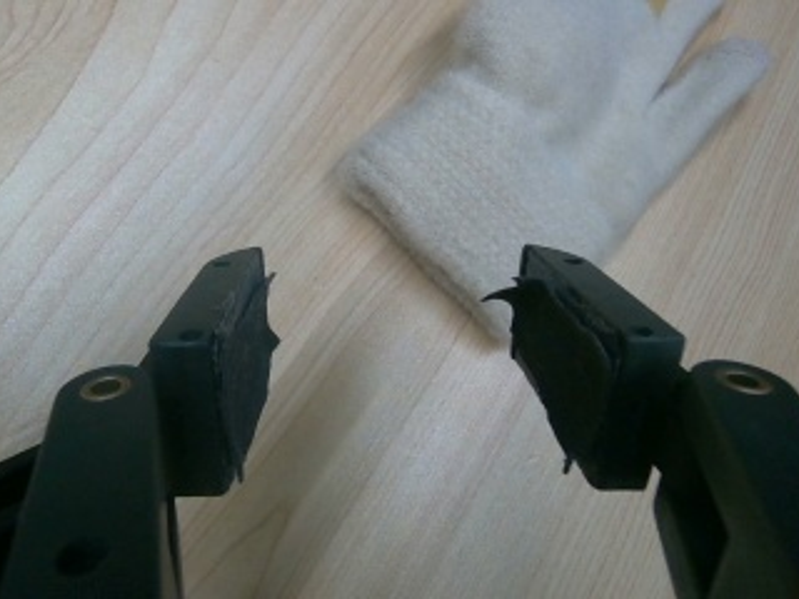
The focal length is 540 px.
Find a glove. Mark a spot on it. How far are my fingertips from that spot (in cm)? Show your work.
Where the fingertips would meet: pixel (381, 276), depth ≈ 10.8 cm
Glove: pixel (528, 155), depth ≈ 17.7 cm
Forward = object depth - fingertip depth = 17.7 - 10.8 = 6.9 cm
Right of the fingertips ≈ 5.1 cm
Down from the fingertips ≈ -4.3 cm
Total distance = √(forward² + right² + down²) = √(6.9² + 5.1² + (-4.3)²) = 9.6 cm
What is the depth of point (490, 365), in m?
0.16
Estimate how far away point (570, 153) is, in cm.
18.7
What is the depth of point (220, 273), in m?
0.10
